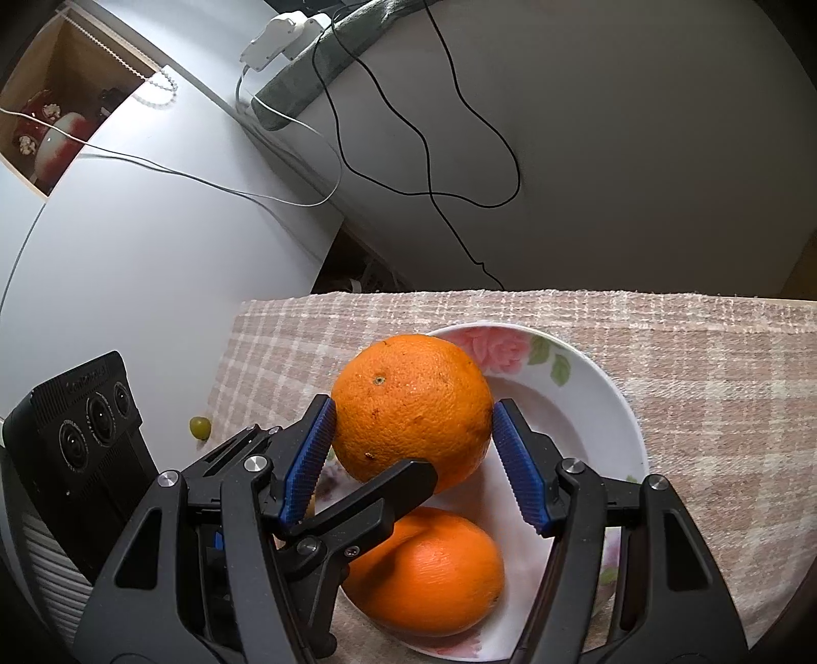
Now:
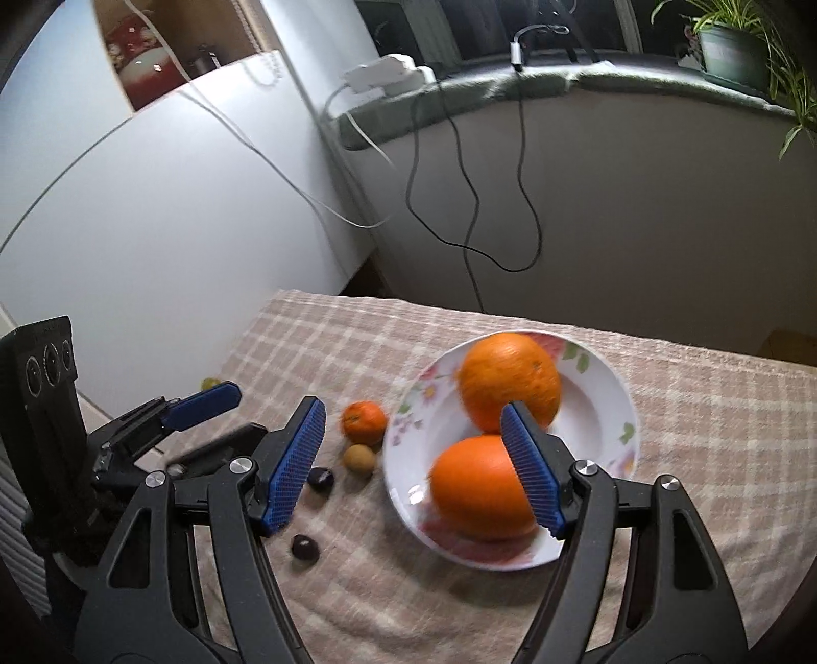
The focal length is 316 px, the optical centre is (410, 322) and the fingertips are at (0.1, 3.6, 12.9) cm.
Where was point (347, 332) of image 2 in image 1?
[295, 343]
